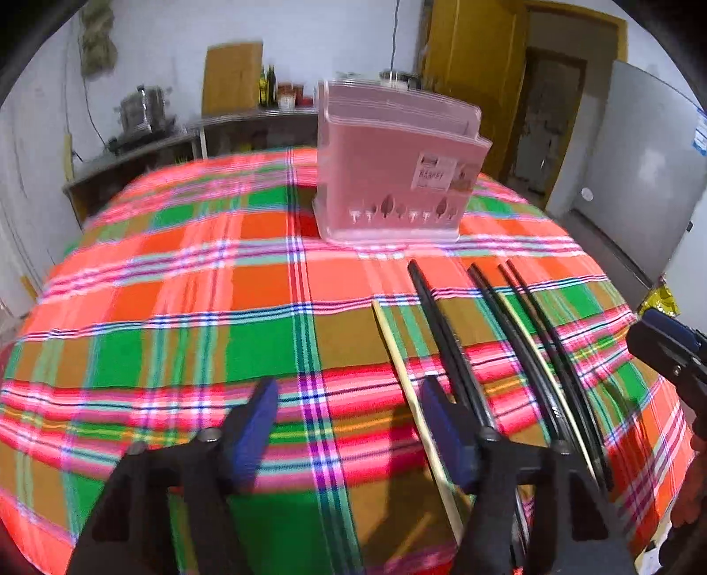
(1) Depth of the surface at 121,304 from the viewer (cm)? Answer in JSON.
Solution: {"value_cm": 16.0}
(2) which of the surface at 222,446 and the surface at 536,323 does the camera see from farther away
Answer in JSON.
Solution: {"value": "surface at 536,323"}
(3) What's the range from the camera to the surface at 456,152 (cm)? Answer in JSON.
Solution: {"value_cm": 19.0}
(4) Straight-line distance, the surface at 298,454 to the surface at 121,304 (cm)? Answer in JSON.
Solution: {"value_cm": 18.0}
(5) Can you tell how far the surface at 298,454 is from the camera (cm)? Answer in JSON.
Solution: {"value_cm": 11.5}
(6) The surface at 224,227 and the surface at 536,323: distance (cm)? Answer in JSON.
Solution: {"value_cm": 29.1}
